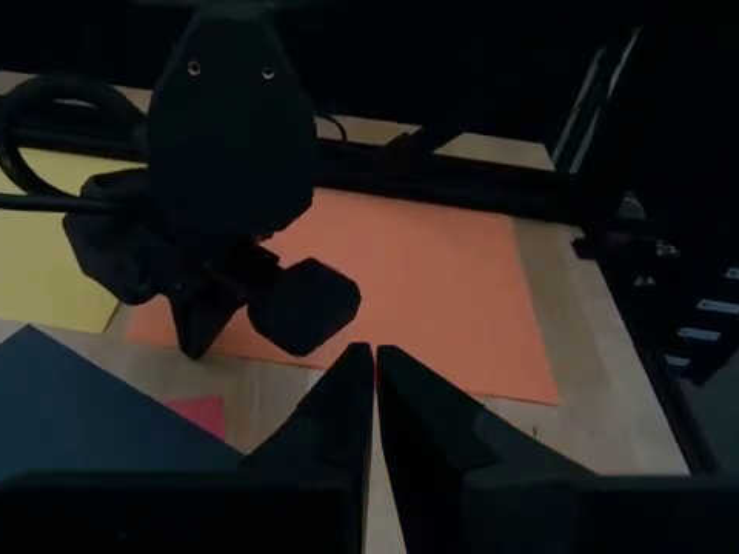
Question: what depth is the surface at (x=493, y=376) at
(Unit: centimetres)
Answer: approx. 36.3 centimetres

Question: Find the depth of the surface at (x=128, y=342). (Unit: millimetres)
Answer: approx. 335 millimetres

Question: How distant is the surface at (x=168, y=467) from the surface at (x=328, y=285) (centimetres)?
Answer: approx. 14.0 centimetres

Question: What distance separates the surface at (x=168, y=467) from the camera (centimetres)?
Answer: approx. 27.6 centimetres

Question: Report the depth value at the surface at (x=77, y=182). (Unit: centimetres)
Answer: approx. 46.5 centimetres

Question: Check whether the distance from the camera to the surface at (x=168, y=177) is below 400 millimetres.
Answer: yes

